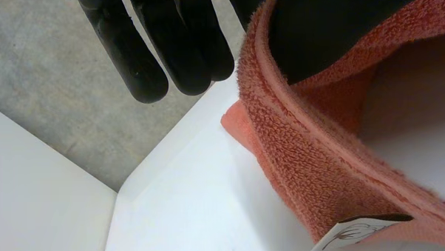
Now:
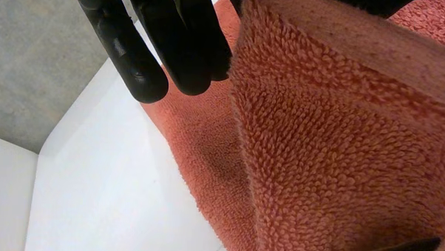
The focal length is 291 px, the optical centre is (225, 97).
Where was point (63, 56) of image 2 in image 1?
[152, 105]
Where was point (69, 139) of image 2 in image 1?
[148, 184]
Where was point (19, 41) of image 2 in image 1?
[119, 90]
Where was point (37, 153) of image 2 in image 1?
[116, 192]
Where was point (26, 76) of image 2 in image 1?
[119, 121]
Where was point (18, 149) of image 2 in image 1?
[102, 185]
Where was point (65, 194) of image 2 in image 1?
[140, 240]
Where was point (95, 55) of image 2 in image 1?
[179, 107]
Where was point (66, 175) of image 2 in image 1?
[143, 220]
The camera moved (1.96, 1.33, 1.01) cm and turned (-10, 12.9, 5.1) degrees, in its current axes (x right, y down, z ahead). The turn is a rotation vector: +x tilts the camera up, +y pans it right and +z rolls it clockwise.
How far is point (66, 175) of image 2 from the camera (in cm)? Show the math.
In image 1: (143, 220)
Lens distortion: small
Corrected for the turn = (143, 220) rotated by (10, -12.9, -5.1) degrees = (84, 181)
Disparity in x = 84 - 66 = 18 px
Pixels from centre = 84 - 225 = -141 px
Depth = (focal length · move right - pixels from centre · move ahead) / disparity = (291 · 1.96 - (-141) · 1.01) / 18 = (570.36 - (-142.41)) / 18 = 712.77 / 18 = 39.6 cm
